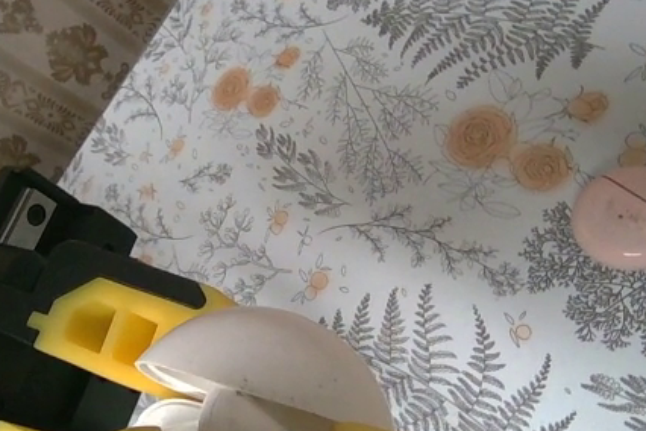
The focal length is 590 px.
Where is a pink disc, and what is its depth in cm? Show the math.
Location: (633, 216)
Edges: (636, 166), (636, 269)
Size in pixels = 269 - 166 = 103 px
Physical size ≈ 4.9 cm
Distance from the camera = focal length * physical size / size in pixels = 590 * 4.9 / 103 = 28.1 cm
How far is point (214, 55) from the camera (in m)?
0.523
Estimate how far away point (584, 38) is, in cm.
32.8
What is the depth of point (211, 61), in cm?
52.1
